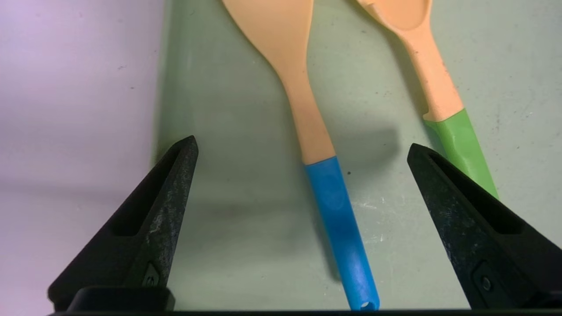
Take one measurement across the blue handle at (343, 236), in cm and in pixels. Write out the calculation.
Physical size ~ 1.3 cm
Opposite edges: (330, 241), (359, 232)
Apparent size = sqrt((359 - 330)**2 + (241 - 232)**2) = 30 px
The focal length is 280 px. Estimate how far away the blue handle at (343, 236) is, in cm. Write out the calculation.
Distance = focal length * physical size / apparent size = 280 * 1.3 / 30 = 12.1 cm
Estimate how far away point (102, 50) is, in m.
0.12
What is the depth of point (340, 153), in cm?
13.3
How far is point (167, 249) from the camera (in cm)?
8.7
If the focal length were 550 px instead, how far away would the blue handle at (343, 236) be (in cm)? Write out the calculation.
Distance = focal length * physical size / apparent size = 550 * 1.3 / 30 = 23.8 cm
